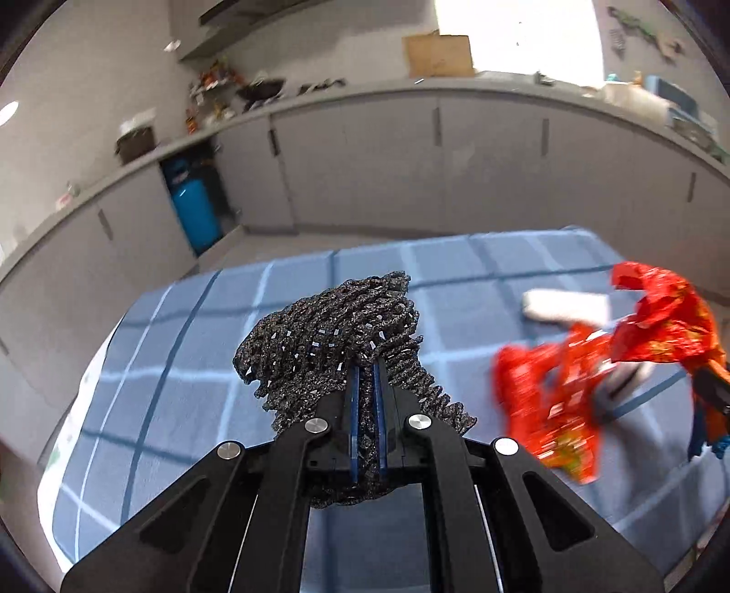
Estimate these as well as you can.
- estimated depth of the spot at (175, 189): 131.6 centimetres.
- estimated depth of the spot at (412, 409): 8.9 centimetres.
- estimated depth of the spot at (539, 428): 17.5 centimetres.
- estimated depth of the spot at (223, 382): 26.7 centimetres.
